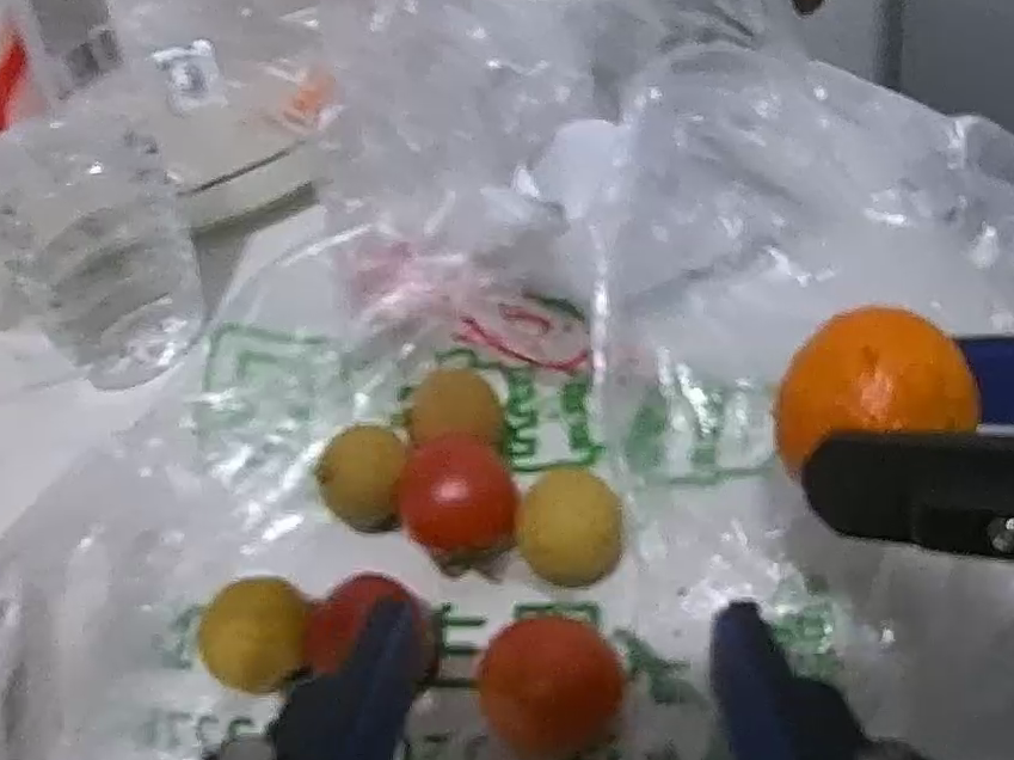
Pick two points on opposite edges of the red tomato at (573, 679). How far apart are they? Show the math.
Real size ≈ 2.7 cm
Edges: (484, 720), (623, 658)
Apparent size = sqrt((623 - 484)^2 + (720 - 658)^2) = 152 px
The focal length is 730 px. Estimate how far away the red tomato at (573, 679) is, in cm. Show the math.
Distance from the camera = focal length * real size / apparent size = 730 * 2.7 / 152 = 13.0 cm
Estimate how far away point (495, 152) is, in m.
0.195
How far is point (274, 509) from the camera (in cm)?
18.4
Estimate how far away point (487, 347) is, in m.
0.209
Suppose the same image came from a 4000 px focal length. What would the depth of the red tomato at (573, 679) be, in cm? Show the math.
Distance from the camera = focal length * real size / apparent size = 4000 * 2.7 / 152 = 71.1 cm
